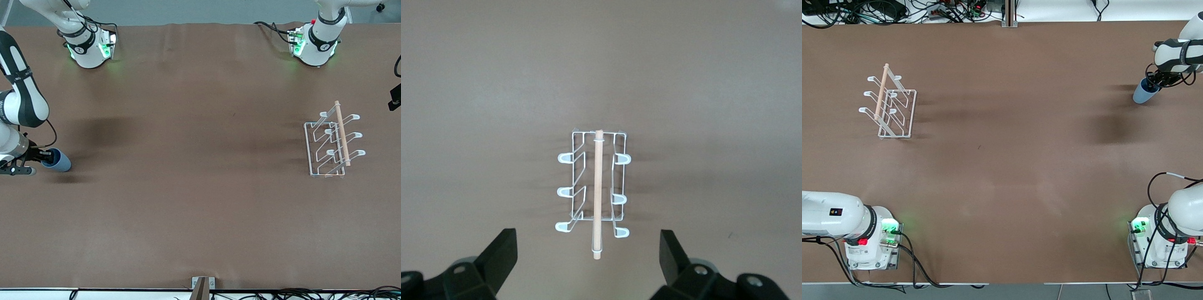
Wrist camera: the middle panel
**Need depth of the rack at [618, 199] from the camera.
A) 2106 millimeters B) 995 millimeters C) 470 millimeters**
C

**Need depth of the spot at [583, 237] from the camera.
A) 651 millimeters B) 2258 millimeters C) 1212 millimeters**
A

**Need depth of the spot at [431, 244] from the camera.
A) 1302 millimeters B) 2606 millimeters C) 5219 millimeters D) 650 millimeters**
D

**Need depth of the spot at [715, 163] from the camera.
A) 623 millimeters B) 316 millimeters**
A

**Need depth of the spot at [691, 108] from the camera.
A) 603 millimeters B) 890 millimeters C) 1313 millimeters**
A

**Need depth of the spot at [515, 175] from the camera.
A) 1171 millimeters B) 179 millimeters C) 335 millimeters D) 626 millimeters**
D

